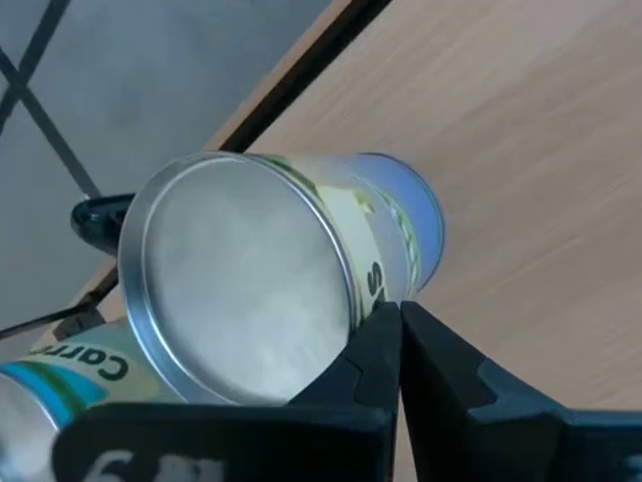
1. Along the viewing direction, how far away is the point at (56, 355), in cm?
17.2
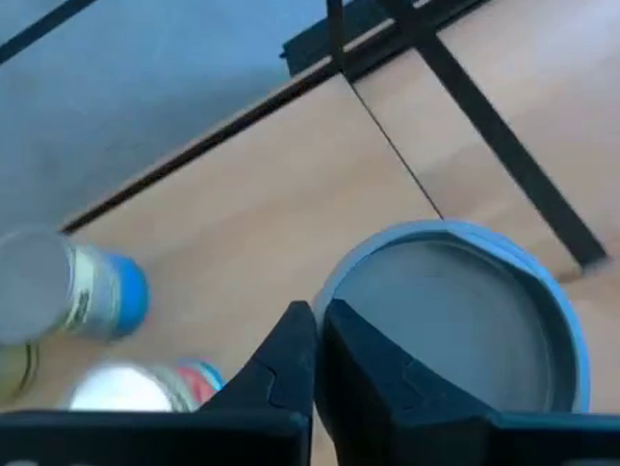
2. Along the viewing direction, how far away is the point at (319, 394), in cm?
9.2
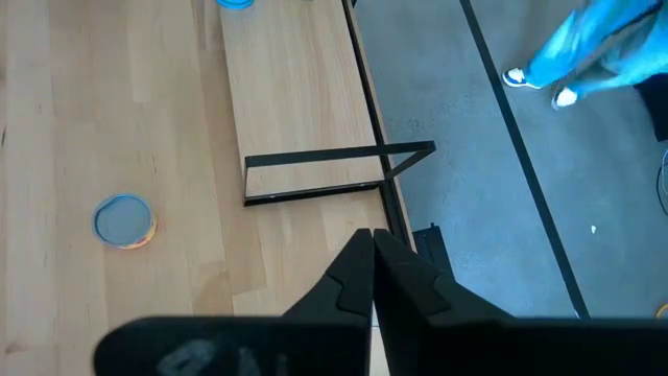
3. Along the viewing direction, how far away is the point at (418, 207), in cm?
152.4
